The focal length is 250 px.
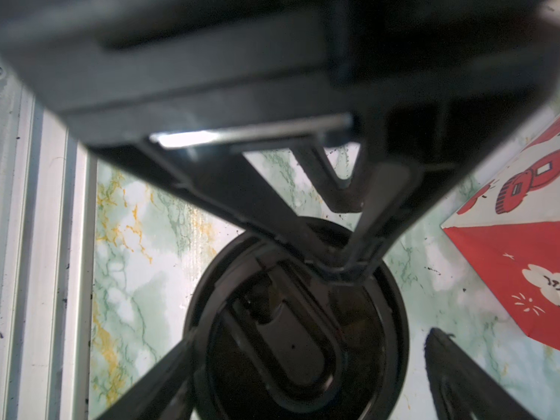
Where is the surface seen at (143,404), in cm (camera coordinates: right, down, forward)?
(-3.2, 4.3, 6.7)

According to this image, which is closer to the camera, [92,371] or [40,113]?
[92,371]

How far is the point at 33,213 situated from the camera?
23.7 cm

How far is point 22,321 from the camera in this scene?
0.227m

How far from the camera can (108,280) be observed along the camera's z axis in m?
0.224

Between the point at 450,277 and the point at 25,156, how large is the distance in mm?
374

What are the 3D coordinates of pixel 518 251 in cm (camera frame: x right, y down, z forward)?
(15.6, 2.6, 14.4)

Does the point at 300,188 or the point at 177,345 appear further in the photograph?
the point at 300,188

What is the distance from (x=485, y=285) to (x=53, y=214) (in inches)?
14.45

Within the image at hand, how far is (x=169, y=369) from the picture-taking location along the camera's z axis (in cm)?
7.6

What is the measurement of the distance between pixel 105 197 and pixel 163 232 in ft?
0.192

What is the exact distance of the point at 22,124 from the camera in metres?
0.247

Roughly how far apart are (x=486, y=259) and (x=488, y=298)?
0.131ft

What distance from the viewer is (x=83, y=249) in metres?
0.230

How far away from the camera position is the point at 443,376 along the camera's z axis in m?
0.075

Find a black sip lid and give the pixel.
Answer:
[296, 331]

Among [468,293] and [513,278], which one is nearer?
[513,278]

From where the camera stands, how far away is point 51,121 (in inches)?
9.68
